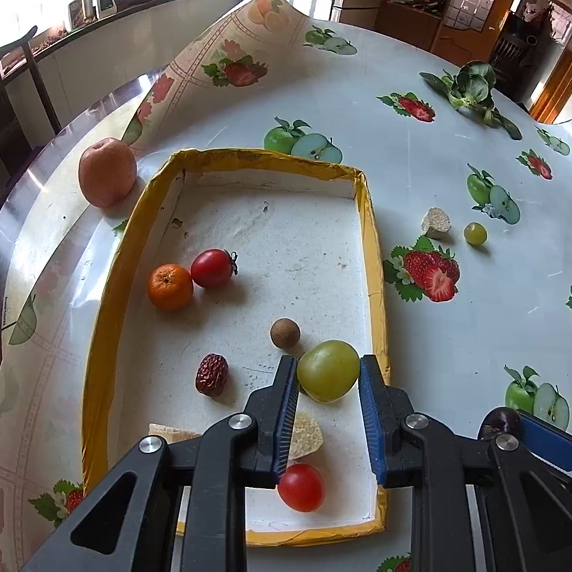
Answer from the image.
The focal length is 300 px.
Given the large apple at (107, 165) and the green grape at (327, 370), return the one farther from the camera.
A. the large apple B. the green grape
A
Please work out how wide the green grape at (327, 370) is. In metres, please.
0.025 metres
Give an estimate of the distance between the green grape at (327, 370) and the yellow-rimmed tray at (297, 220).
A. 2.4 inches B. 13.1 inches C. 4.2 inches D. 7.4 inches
D
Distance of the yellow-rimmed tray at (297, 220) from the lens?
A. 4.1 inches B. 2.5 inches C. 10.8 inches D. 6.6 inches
C
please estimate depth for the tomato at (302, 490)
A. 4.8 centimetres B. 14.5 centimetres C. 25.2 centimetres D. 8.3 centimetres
B
